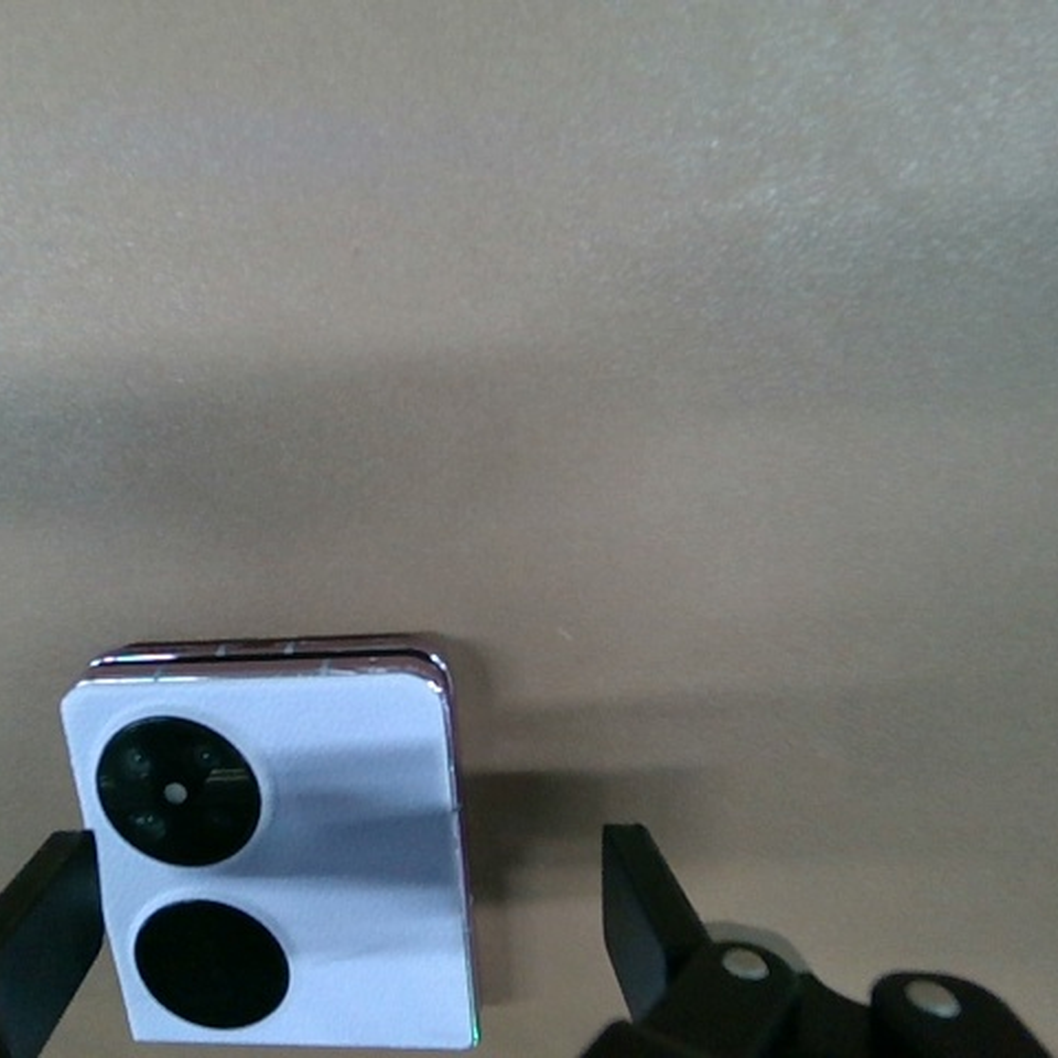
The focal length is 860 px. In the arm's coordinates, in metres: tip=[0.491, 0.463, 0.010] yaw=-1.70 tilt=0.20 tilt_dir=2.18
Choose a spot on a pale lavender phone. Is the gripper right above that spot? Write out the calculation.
Pale lavender phone: at (276, 847)
Spot straight below the gripper: (352, 842)
Gap right in the image ≈ -0.013 m
Gap up in the image ≈ 0.001 m
Image right, in the arm's axes = (cos(yaw), sin(yaw)) = (cos(-1.70), sin(-1.70)) = (-0.129, -0.992)
Image up, in the arm's axes = (-sin(yaw), cos(yaw)) = (0.992, -0.129)
Move = gap right · image right + gap up · image up = -0.013 · (-0.129, -0.992) + 0.001 · (0.992, -0.129) = (0.003, 0.013) m
Goal = tip + move = (0.491, 0.463) + (0.003, 0.013) = (0.494, 0.476) m
Length of the move = √(0.003² + 0.013²) = 0.013 m
Lined up (within 0.02 m)? 0.013 < 0.02, so yes
